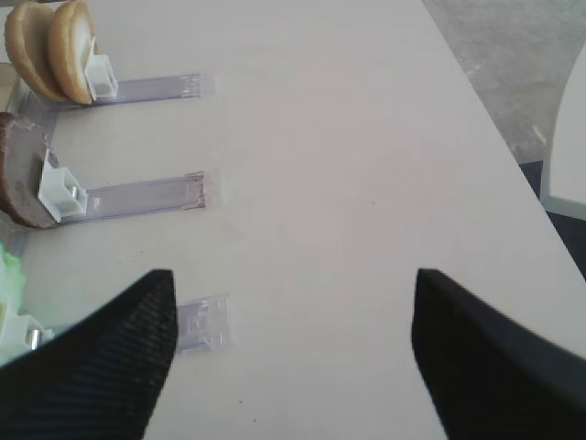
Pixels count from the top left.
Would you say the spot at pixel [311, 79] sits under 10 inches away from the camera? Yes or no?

no

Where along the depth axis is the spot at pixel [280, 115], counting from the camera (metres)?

0.418 metres

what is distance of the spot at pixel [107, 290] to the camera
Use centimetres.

30.3 centimetres

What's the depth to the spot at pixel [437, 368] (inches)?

4.2 inches

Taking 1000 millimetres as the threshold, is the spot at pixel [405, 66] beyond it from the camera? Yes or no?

no

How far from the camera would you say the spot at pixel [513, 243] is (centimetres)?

34.0 centimetres

